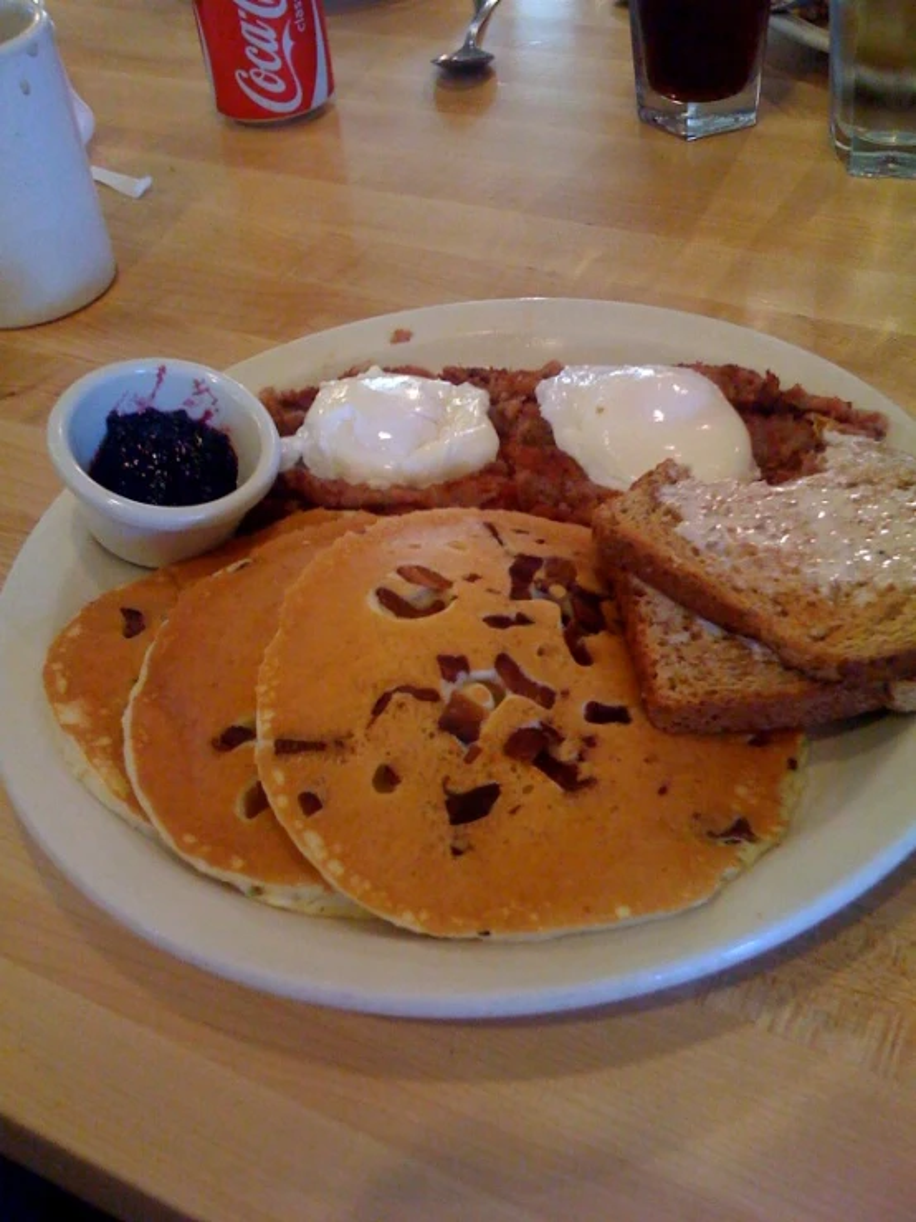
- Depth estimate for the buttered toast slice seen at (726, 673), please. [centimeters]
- 45.2 centimeters
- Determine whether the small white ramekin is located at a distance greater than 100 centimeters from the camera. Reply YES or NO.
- NO
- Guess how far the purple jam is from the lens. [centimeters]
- 51.6 centimeters
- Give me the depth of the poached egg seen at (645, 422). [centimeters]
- 52.9 centimeters
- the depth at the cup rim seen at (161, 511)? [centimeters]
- 49.5 centimeters
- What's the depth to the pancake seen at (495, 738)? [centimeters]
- 43.5 centimeters
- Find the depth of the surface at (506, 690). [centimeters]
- 44.5 centimeters
